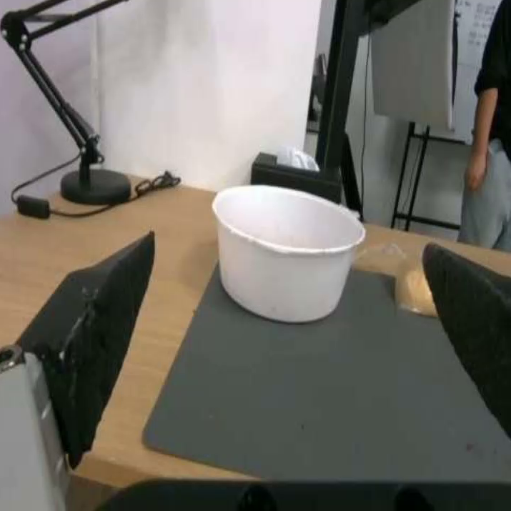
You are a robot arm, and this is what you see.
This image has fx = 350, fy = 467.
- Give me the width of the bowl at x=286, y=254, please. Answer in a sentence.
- The bowl at x=286, y=254 measures 18.4 centimetres across.
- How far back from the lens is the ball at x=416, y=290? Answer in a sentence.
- The range from the camera to the ball at x=416, y=290 is 53.5 centimetres.
